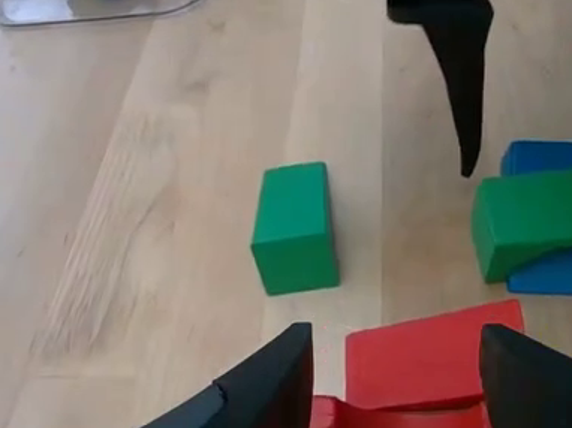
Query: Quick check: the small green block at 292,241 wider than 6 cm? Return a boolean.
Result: False
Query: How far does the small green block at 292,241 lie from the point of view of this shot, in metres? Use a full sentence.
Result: The small green block at 292,241 lies at roughly 0.180 m from the camera.
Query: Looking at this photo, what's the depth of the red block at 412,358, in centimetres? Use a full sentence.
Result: The distance between the lens and the red block at 412,358 is 16.6 cm.
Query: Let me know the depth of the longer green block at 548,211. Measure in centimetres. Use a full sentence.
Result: The longer green block at 548,211 is at a depth of 16.9 cm.
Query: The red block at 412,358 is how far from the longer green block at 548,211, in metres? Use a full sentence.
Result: Measured in 3D, the distance from the longer green block at 548,211 to the red block at 412,358 is 0.070 m.
